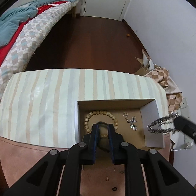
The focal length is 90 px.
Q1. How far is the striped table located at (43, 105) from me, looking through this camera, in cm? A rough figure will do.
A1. 21 cm

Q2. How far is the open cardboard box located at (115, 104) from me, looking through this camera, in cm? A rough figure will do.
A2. 19 cm

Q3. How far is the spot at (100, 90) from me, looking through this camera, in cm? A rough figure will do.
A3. 25 cm

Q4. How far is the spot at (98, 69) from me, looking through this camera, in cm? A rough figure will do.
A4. 86 cm

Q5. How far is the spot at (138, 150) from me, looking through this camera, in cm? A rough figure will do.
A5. 7 cm

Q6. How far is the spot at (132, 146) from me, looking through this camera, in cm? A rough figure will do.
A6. 7 cm

